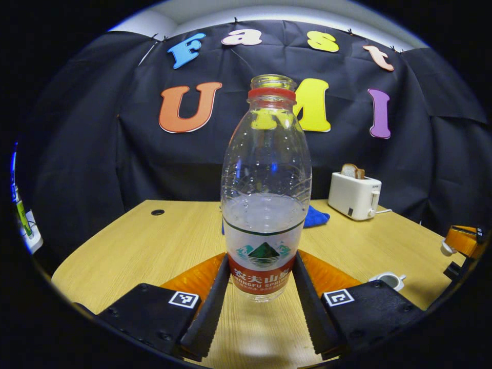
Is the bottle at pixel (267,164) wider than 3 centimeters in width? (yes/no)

yes

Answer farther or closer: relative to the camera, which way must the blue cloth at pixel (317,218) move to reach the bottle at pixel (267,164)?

closer

